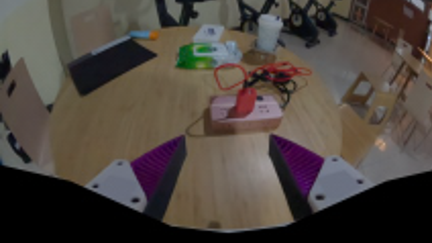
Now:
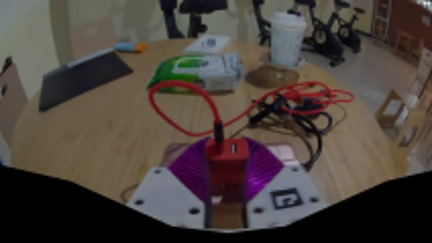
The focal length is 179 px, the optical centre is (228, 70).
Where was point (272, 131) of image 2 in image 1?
[260, 90]
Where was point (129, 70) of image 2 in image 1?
[153, 54]
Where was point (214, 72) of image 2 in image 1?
[222, 55]
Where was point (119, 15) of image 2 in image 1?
[110, 0]
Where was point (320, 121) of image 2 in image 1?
[289, 85]
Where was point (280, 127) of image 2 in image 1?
[265, 88]
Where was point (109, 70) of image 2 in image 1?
[135, 55]
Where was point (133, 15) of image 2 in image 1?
[124, 0]
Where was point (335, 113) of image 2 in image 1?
[299, 81]
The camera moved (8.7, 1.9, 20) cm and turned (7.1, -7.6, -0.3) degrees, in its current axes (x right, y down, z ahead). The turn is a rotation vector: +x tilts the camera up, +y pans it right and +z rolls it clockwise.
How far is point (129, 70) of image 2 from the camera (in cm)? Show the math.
In image 1: (153, 54)
Lens distortion: too large to triangulate
Depth by eye ≈ 43.9 cm
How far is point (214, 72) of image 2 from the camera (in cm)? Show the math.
In image 1: (222, 55)
Lens distortion: small
With the camera's turn undone = (222, 55) rotated by (-7.1, 7.6, 0.3) degrees = (246, 77)
Parallax in x = 246 - 214 = 32 px
Pixels from centre = 246 - 228 = 18 px
Depth = (focal length × move right - pixels from centre × move ahead) / parallax = (179 × 8.7 - 18 × 20) / 32 = (1557.3 - 360) / 32 = 1197.3 / 32 = 37.4 cm
